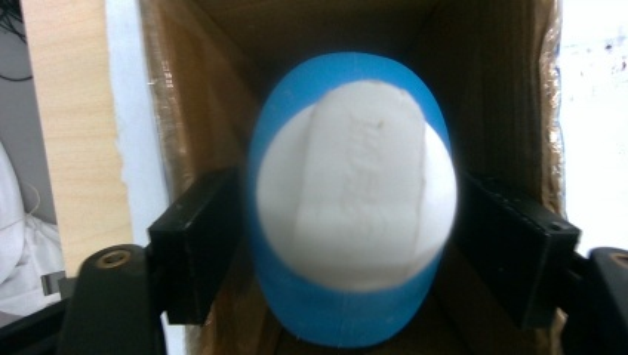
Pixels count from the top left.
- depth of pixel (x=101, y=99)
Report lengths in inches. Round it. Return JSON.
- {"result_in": 11}
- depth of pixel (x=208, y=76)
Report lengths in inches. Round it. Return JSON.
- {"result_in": 4}
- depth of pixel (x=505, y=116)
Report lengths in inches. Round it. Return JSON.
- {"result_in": 4}
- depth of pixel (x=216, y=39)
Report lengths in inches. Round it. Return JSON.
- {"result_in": 5}
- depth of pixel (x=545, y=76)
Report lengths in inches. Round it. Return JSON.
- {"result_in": 3}
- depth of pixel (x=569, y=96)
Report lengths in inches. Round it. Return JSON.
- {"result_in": 9}
